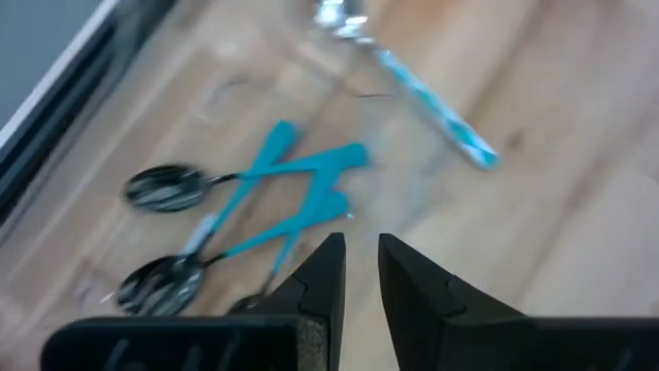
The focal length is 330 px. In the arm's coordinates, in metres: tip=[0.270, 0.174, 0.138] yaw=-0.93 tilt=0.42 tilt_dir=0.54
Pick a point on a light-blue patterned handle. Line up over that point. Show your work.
Light-blue patterned handle: at (438, 107)
Spot straight below the gripper: (338, 226)
Offset right in the picture ≈ 0.074 m
Offset up in the picture ≈ 0.089 m
Picture right, in the arm's axes = (cos(yaw), sin(yaw)) = (cos(-0.93), sin(-0.93)) = (0.598, -0.802)
Picture up, in the arm's axes = (-sin(yaw), cos(yaw)) = (0.802, 0.598)
Move = offset right × picture right + offset up × picture up = 0.074 × (0.598, -0.802) + 0.089 × (0.802, 0.598) = (0.116, -0.006) m
Target = tip + move = (0.270, 0.174) + (0.116, -0.006) = (0.386, 0.168) m
Distance to move = √(0.116² + (-0.006)²) = 0.116 m
Lined up before the move (within 0.02 m)? 0.116 ≥ 0.02, so no
